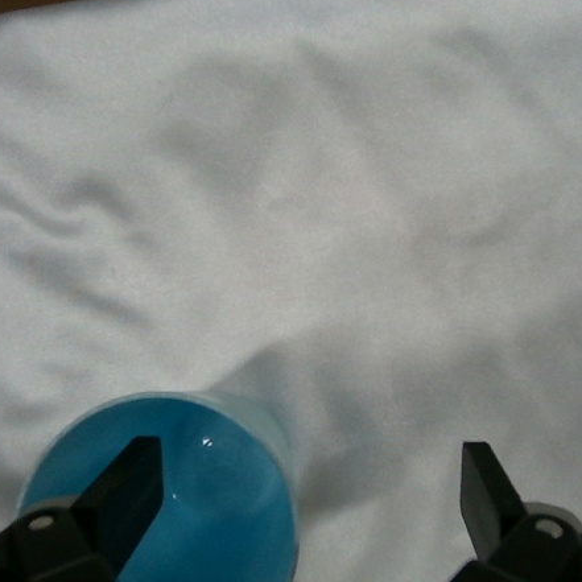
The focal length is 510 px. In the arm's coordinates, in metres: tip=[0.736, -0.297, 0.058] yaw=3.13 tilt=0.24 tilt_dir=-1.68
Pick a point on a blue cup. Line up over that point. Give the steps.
Blue cup: at (225, 525)
Going straight down, the gripper lands at: (318, 435)
Error right in the image ≈ -0.040 m
Error up in the image ≈ -0.035 m
Image right, in the arm's axes = (cos(yaw), sin(yaw)) = (cos(3.13), sin(3.13)) = (-1.000, 0.012)
Image up, in the arm's axes = (-sin(yaw), cos(yaw)) = (-0.012, -1.000)
Move = error right * image right + error up * image up = -0.040 * (-1.000, 0.012) + (-0.035) * (-0.012, -1.000) = (0.040, 0.035) m
Target = tip + move = (0.736, -0.297) + (0.040, 0.035) = (0.776, -0.262) m
Length of the move = sqrt(0.040^2 + 0.035^2) = 0.053 m
Lined up already (within 0.02 m)? 0.053 >= 0.02, so no
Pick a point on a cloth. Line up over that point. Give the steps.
Cloth: at (426, 199)
Going straight down, the gripper lands at: (318, 435)
Error right in the image ≈ 0.051 m
Error up in the image ≈ 0.103 m
Image right, in the arm's axes = (cos(yaw), sin(yaw)) = (cos(3.13), sin(3.13)) = (-1.000, 0.012)
Image up, in the arm's axes = (-sin(yaw), cos(yaw)) = (-0.012, -1.000)
Move = error right * image right + error up * image up = 0.051 * (-1.000, 0.012) + 0.103 * (-0.012, -1.000) = (-0.052, -0.102) m
Target = tip + move = (0.736, -0.297) + (-0.052, -0.102) = (0.684, -0.399) m
Length of the move = sqrt((-0.052)^2 + (-0.102)^2) = 0.114 m
Lined up already (within 0.02 m)? 0.114 >= 0.02, so no
